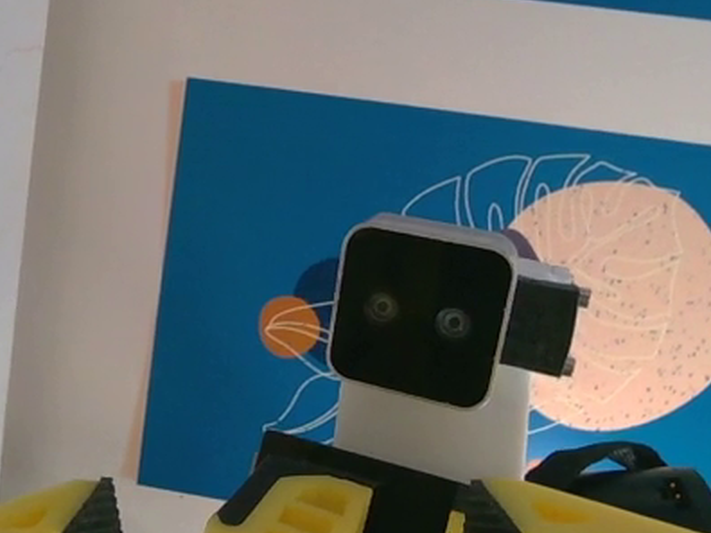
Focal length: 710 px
the spot at pixel <507, 67> camera distance: 0.674 metres
further back: the spot at pixel <49, 358> or the spot at pixel <503, 381>: the spot at pixel <49, 358>
the spot at pixel <96, 210> distance from the spot at pixel <494, 133>: 0.393 metres
camera distance difference the spot at pixel <683, 8> vs the spot at pixel <512, 514>: 0.589 metres
